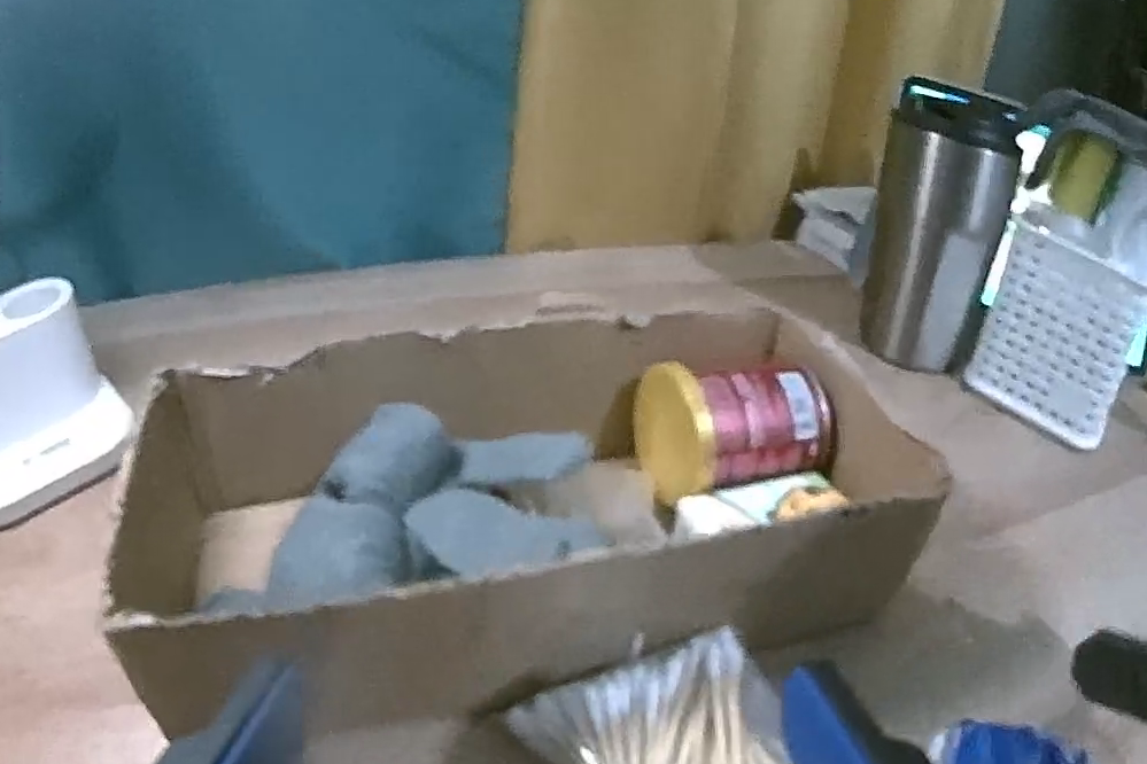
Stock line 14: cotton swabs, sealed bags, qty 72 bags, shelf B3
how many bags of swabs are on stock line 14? 72 bags
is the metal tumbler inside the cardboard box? No, it's standing on the table outside the box.
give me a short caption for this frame Open cardboard box on a tabletop
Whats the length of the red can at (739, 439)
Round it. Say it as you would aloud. Eight centimetres.
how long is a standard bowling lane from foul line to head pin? It's 60 feet, about 18.3 m, from the foul line to the head pin.
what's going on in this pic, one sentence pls A cardboard box with torn edges sits on a table holding a grey plush toy, a red can with a yellow lid and a small packet, with a steel tumbler and a white perforated basket off to the right.
